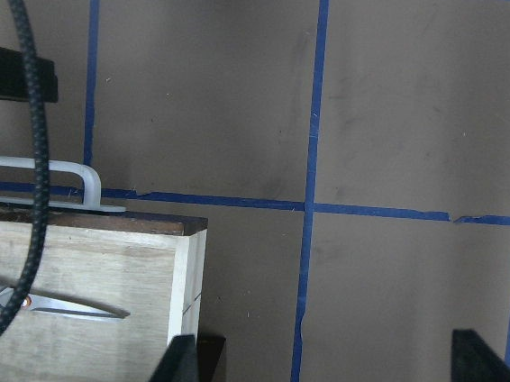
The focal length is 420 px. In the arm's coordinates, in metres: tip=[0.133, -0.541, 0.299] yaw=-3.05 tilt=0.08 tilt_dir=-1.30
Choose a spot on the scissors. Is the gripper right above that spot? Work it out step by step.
Scissors: at (37, 304)
Spot straight below the gripper: (306, 234)
Offset right in the picture: about -0.223 m
Offset up in the picture: about -0.037 m
Picture right, in the arm's axes = (cos(yaw), sin(yaw)) = (cos(-3.05), sin(-3.05)) = (-0.996, -0.091)
Picture up, in the arm's axes = (-sin(yaw), cos(yaw)) = (0.091, -0.996)
Move = offset right * picture right + offset up * picture up = -0.223 * (-0.996, -0.091) + (-0.037) * (0.091, -0.996) = (0.219, 0.057) m
Goal = tip + move = (0.133, -0.541) + (0.219, 0.057) = (0.352, -0.484) m
Length of the move = sqrt(0.219^2 + 0.057^2) = 0.226 m
Lined up (within 0.02 m)? 0.226 >= 0.02, so no
